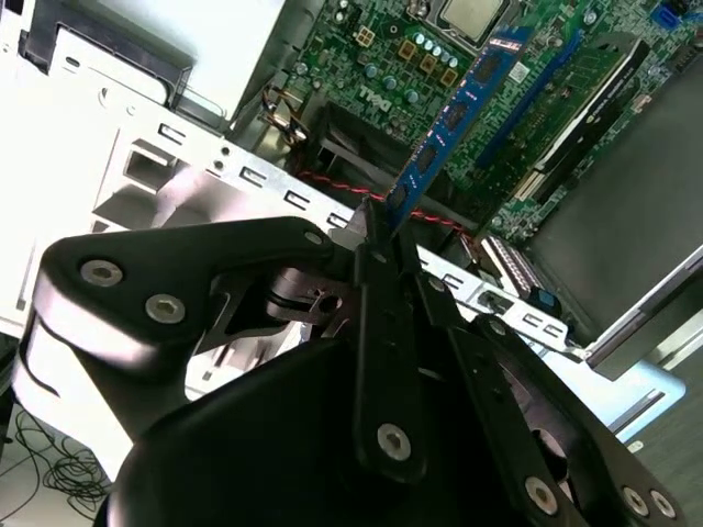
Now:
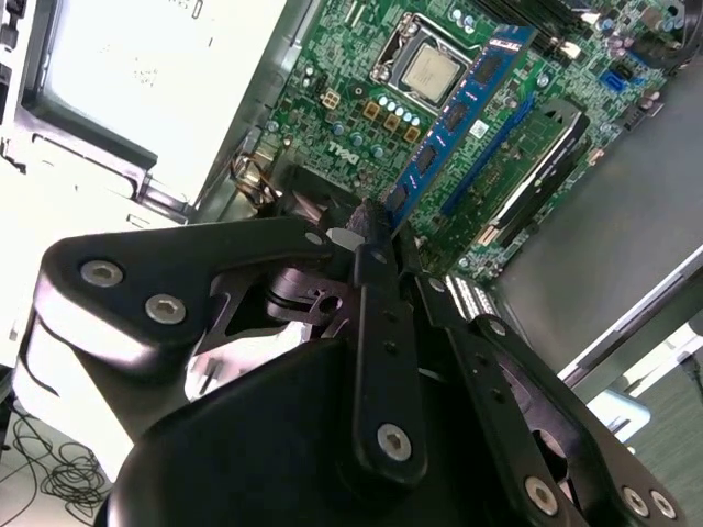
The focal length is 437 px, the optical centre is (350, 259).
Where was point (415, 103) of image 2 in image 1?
[454, 42]
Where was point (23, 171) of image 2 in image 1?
[45, 71]
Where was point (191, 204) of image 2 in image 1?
[228, 120]
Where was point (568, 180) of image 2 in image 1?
[611, 130]
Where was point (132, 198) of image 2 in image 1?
[165, 105]
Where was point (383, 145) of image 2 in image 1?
[418, 90]
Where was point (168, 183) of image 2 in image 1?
[203, 93]
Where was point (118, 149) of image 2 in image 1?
[150, 48]
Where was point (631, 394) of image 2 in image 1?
[665, 367]
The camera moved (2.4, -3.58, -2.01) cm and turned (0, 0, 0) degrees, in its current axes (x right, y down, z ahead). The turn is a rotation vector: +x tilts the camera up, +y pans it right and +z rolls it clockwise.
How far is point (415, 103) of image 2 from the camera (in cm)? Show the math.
Match in image 1: (454, 42)
Lens distortion: small
Without the rotation = (454, 42) rotated by (0, 0, 0) degrees = (454, 42)
Shift in y = 42 - 103 = -61 px
Pixels from centre = 42 - 259 = -217 px
Depth = (focal length * move down - pixels from centre * move ahead) / shift = (437 * (-3.58) - (-217) * (-2.01)) / (-61) = (-1564.46 - 436.17) / (-61) = -2000.63 / (-61) = 32.8 cm
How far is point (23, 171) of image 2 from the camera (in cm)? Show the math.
Match in image 1: (45, 71)
Lens distortion: small
Without the rotation = (45, 71) rotated by (0, 0, 0) degrees = (45, 71)
Shift in y = 71 - 171 = -100 px
Pixels from centre = 71 - 259 = -188 px
Depth = (focal length * move down - pixels from centre * move ahead) / shift = (437 * (-3.58) - (-188) * (-2.01)) / (-100) = (-1564.46 - 377.88) / (-100) = -1942.34 / (-100) = 19.4 cm
